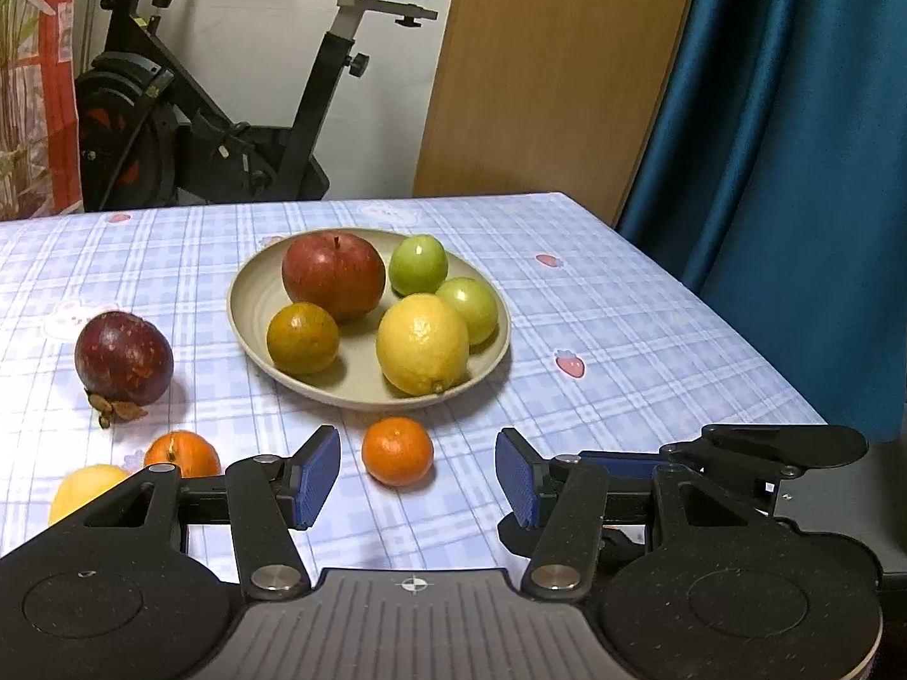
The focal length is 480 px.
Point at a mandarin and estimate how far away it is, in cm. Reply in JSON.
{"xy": [396, 450], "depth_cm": 23.0}
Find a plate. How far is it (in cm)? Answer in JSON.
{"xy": [246, 290], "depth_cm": 32.3}
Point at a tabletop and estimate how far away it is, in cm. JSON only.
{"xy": [646, 340], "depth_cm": 38.8}
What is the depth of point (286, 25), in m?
1.059
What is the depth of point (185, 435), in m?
0.205
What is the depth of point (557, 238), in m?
0.520
